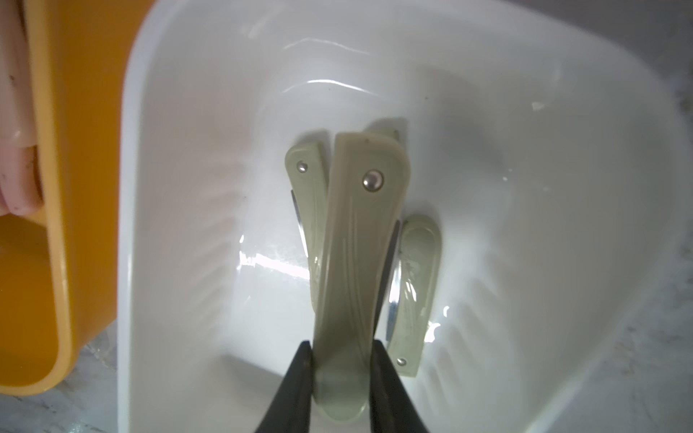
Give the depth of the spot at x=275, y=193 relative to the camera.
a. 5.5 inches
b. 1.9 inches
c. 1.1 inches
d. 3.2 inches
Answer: a
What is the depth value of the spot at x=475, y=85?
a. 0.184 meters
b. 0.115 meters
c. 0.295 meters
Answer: b
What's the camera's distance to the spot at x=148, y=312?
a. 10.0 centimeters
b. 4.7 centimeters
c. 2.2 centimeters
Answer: a
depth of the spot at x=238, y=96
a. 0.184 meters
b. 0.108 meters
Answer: b
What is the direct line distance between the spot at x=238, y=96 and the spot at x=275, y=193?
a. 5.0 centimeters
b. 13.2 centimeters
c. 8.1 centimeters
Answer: a
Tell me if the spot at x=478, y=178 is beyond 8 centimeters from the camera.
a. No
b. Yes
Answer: b
